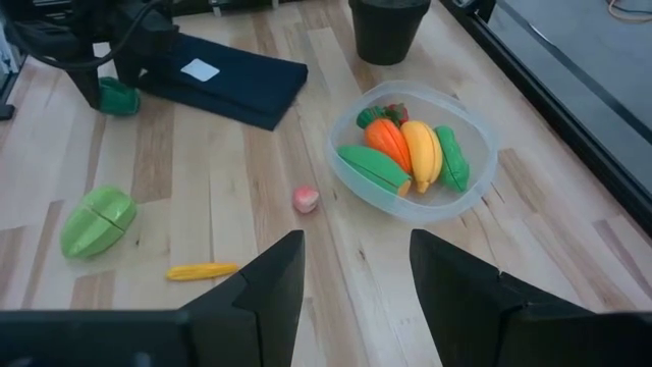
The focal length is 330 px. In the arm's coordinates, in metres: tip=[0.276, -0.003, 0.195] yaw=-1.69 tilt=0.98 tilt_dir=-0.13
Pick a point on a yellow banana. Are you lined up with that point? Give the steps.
Yellow banana: pixel (426, 156)
Spot straight below the gripper: (336, 352)
Gap right in the image ~ 0.098 m
Gap up in the image ~ 0.186 m
Image right, in the arm's axes = (cos(yaw), sin(yaw)) = (cos(-1.69), sin(-1.69)) = (-0.119, -0.993)
Image up, in the arm's axes = (-sin(yaw), cos(yaw)) = (0.993, -0.119)
Move = gap right * image right + gap up * image up = 0.098 * (-0.119, -0.993) + 0.186 * (0.993, -0.119) = (0.173, -0.119) m
Target = tip + move = (0.276, -0.003) + (0.173, -0.119) = (0.449, -0.122) m
Length of the move = sqrt(0.173**2 + (-0.119)**2) = 0.210 m
Lined up (within 0.02 m)? 0.210 >= 0.02, so no
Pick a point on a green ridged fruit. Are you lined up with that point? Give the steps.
Green ridged fruit: pixel (370, 161)
Spot straight below the gripper: (336, 352)
Gap right in the image ~ 0.035 m
Gap up in the image ~ 0.172 m
Image right, in the arm's axes = (cos(yaw), sin(yaw)) = (cos(-1.69), sin(-1.69)) = (-0.119, -0.993)
Image up, in the arm's axes = (-sin(yaw), cos(yaw)) = (0.993, -0.119)
Move = gap right * image right + gap up * image up = 0.035 * (-0.119, -0.993) + 0.172 * (0.993, -0.119) = (0.167, -0.055) m
Target = tip + move = (0.276, -0.003) + (0.167, -0.055) = (0.443, -0.058) m
Length of the move = sqrt(0.167**2 + (-0.055)**2) = 0.176 m
Lined up (within 0.02 m)? 0.176 >= 0.02, so no
